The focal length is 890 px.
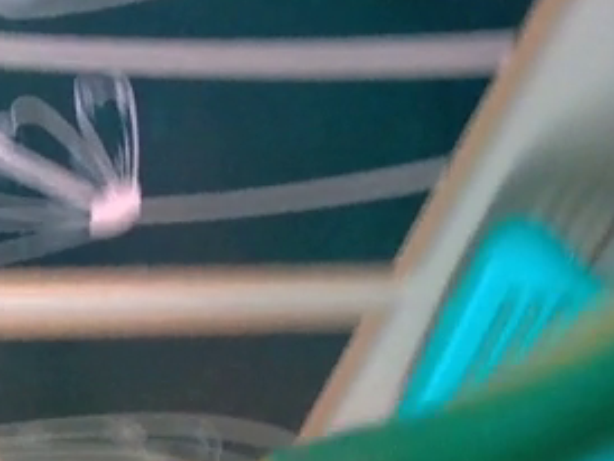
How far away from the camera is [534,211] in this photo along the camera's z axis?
1.642 feet

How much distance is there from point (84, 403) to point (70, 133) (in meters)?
0.203

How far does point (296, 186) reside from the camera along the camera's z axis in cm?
43.2

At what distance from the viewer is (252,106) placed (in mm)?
387

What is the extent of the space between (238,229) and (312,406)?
18.4 cm

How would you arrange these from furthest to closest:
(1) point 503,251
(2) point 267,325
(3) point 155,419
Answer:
(3) point 155,419 > (2) point 267,325 > (1) point 503,251

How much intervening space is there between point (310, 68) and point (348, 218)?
0.102m

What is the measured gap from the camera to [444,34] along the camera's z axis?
39.3 centimetres

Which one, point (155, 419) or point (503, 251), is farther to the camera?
point (155, 419)

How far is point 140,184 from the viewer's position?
0.397 meters

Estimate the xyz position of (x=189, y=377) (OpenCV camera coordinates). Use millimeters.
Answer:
(-69, 86, 519)

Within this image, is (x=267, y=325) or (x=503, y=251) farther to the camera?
(x=267, y=325)

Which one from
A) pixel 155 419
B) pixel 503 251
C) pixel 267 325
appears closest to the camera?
pixel 503 251

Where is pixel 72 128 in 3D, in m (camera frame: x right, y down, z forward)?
(-0.098, -0.043, 0.363)

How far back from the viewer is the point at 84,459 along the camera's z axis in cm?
54.9

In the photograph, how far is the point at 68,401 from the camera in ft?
1.638

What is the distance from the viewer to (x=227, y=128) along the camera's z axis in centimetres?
39.1

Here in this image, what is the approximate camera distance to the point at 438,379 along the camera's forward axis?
48.2 centimetres

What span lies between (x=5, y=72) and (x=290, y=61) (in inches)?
4.69

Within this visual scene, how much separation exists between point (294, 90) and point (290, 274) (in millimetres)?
124

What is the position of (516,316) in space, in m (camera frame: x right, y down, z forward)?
(0.100, 0.042, 0.460)

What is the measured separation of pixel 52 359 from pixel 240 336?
106mm
